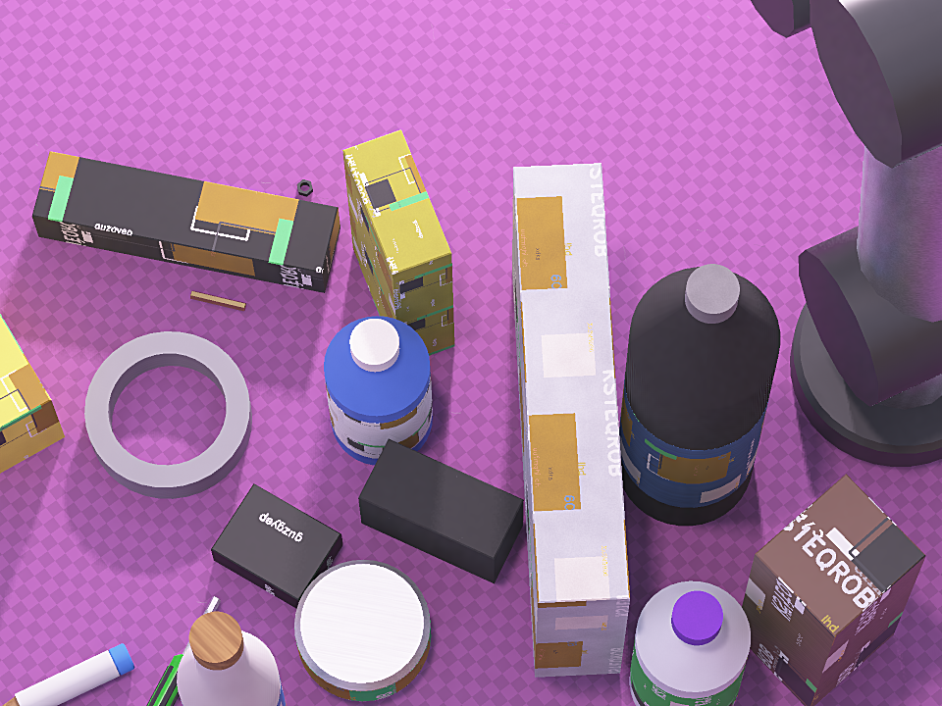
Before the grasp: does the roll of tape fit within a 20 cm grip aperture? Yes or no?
Yes.
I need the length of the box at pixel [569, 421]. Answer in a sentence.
In real life, the box at pixel [569, 421] is about 32 cm long.
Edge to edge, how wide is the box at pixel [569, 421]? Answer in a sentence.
Edge to edge, the box at pixel [569, 421] spans 6 cm.
